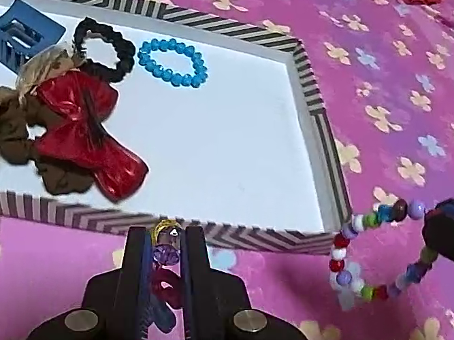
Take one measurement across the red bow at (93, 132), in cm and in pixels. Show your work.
Physical size ≈ 9.7 cm
Opposite edges: (36, 95), (146, 166)
Size in pixels = √((146 − 36)² + (166 − 95)²) = 131 px
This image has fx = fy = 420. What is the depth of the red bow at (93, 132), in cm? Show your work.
Depth = focal length × physical size ÷ size in pixels = 420 × 9.7 ÷ 131 = 31.1 cm
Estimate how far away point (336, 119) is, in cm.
41.4
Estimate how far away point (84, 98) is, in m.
0.301
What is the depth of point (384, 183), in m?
0.375
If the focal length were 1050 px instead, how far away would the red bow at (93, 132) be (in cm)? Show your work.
Depth = focal length × physical size ÷ size in pixels = 1050 × 9.7 ÷ 131 = 77.7 cm
